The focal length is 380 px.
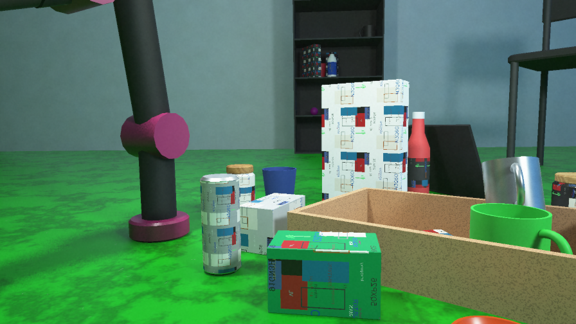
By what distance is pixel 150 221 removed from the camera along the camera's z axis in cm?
66.9

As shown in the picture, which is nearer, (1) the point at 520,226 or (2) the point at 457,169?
(1) the point at 520,226

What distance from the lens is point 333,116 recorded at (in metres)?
0.856

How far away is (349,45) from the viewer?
8.949ft

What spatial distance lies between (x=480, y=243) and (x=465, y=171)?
0.626 meters

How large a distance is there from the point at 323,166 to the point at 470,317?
549 mm

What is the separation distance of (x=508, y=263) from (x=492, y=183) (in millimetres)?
186

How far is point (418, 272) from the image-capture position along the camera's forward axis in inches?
17.46

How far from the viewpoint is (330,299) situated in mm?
396

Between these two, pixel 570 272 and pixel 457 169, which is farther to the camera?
pixel 457 169

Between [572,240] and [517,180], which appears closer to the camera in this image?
[517,180]

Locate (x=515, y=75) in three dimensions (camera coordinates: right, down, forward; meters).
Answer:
(0.876, -0.333, 1.448)

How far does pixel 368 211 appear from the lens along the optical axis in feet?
2.456

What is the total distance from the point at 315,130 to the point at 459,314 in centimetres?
248.7

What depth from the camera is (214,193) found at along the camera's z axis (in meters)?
0.496

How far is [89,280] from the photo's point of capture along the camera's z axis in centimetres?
50.1

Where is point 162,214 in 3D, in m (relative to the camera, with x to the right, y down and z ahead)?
(-0.226, 0.094, 0.678)
